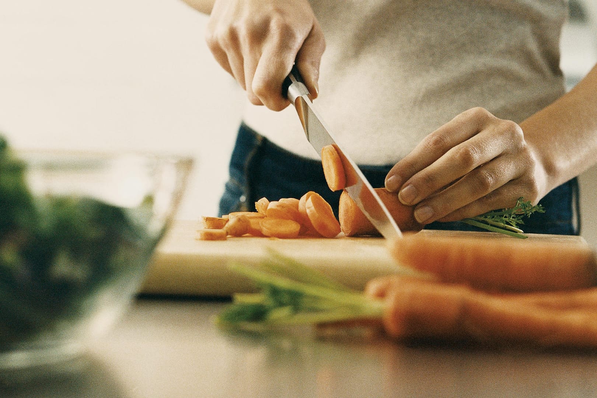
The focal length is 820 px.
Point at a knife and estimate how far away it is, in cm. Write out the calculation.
Position in the image: (327, 139)
Endpoints: (285, 78), (394, 238)
Apparent span = sqrt((394 - 285)**2 + (238 - 78)**2) = 194 px
Real span ~ 20.7 cm
Distance from the camera = focal length * real span / apparent span = 820 * 20.7 / 194 = 87.5 cm
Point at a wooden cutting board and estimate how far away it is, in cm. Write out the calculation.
Position in the image: (317, 253)
Endpoints: (150, 265), (582, 241)
Apparent span = sqrt((582 - 150)**2 + (265 - 241)**2) = 433 px
Real span ~ 36.6 cm
Distance from the camera = focal length * real span / apparent span = 820 * 36.6 / 433 = 69.3 cm
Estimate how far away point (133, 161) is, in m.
0.528
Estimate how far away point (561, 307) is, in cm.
55.9
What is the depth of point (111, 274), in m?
0.523
